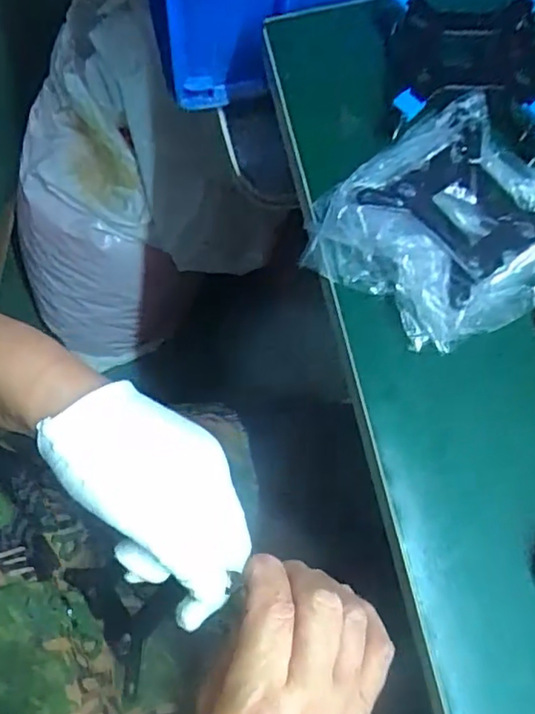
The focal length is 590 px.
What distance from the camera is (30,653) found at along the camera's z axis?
21.2 centimetres

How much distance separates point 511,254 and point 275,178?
0.202 meters

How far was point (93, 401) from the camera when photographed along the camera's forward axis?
26.8 cm

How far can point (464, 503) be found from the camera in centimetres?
32.2

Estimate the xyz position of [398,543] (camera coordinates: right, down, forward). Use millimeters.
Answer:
(67, 98, 301)

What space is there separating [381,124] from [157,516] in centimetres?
28.0

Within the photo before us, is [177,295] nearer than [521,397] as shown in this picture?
No

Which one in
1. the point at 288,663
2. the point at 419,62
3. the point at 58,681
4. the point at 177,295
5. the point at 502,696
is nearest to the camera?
the point at 58,681

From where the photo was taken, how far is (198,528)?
26.1 centimetres

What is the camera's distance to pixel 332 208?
36.6 cm

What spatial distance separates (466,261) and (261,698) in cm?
25.0

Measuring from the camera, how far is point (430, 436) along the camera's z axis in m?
0.334

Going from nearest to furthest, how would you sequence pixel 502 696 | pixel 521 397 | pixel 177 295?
pixel 502 696 < pixel 521 397 < pixel 177 295

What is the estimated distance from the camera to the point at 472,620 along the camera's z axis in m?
0.301

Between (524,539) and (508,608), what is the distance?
0.037 m

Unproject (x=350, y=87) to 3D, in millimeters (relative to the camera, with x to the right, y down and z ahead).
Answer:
(49, -164, 433)

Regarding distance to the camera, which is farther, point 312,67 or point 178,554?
point 312,67

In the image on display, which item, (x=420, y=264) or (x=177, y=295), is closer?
(x=420, y=264)

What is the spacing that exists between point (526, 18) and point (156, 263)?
590 mm

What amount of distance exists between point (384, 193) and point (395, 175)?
0.014 meters

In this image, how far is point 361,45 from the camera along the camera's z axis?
0.427m

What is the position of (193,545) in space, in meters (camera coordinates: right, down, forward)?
(-0.034, 0.087, 0.257)

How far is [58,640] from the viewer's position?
0.746 feet
